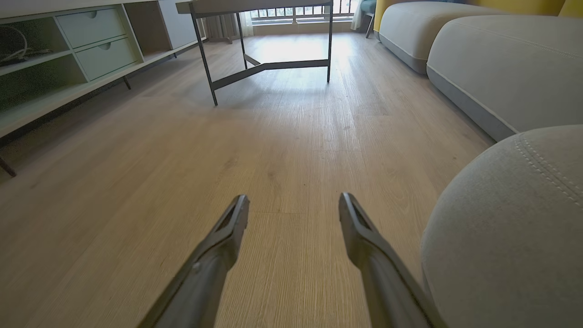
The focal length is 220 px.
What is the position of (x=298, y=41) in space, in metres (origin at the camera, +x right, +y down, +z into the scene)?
(0.071, -1.307, 2.413)

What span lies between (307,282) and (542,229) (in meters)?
0.376

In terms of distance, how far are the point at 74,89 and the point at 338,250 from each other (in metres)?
1.384

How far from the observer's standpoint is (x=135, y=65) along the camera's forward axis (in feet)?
4.439

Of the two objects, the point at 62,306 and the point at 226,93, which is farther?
the point at 226,93

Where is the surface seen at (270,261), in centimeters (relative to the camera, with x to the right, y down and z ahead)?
(-4.5, 21.5, 49.0)

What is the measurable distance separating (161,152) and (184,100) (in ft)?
1.780

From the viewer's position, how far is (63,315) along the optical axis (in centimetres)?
42.3

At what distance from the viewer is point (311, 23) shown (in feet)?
9.270

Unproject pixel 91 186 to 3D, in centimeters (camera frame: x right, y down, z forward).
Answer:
(-68.1, 8.1, 74.4)

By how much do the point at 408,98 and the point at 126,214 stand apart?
1237 millimetres

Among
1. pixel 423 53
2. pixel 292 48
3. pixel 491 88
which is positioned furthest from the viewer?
pixel 292 48

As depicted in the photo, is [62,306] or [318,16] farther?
[318,16]

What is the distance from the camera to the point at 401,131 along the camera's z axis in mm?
866

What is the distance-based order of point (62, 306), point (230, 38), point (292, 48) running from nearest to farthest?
1. point (62, 306)
2. point (292, 48)
3. point (230, 38)

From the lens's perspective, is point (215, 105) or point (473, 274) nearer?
point (473, 274)

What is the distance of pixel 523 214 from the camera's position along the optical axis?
0.613ft

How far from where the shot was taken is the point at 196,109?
1.181 m

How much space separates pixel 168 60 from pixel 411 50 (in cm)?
212.0

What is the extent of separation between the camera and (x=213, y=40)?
111.21 inches

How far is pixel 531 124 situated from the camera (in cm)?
57.8

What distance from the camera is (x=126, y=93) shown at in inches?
58.29

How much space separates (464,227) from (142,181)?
0.854 metres
